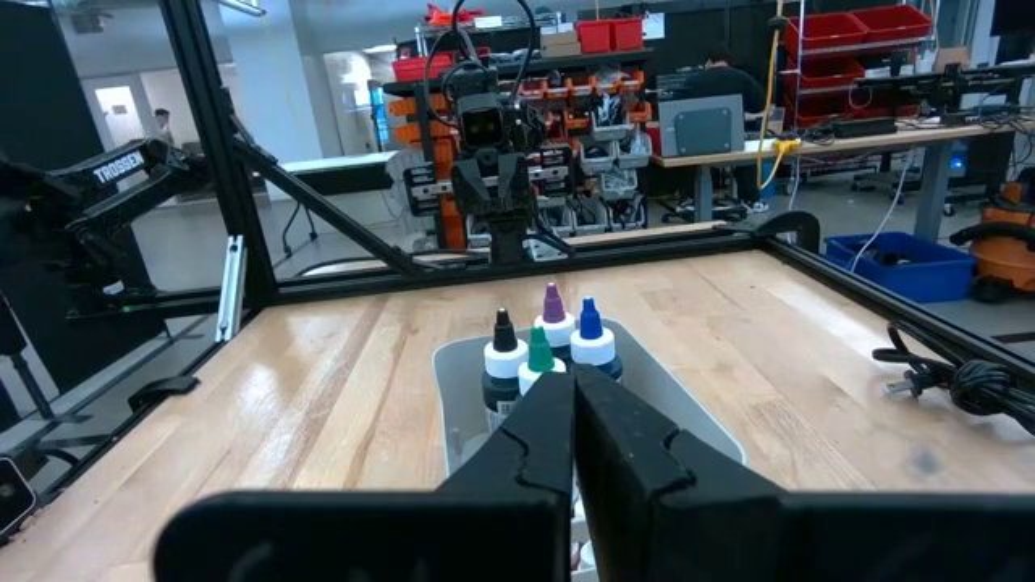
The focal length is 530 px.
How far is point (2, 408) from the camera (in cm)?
210.1
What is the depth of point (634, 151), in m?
2.211
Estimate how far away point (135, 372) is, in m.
2.524
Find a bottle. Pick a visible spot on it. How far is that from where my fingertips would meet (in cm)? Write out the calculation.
Where the fingertips would meet: at (570, 383), depth ≈ 10.9 cm
Bottle: at (594, 338), depth ≈ 32.3 cm
Ahead = object depth - fingertip depth = 32.3 - 10.9 = 21.4 cm
Right of the fingertips ≈ 3.5 cm
Down from the fingertips ≈ 0.9 cm
Total distance = sqrt(ahead^2 + right^2 + down^2) = sqrt(21.4^2 + 3.5^2 + 0.9^2) = 21.7 cm
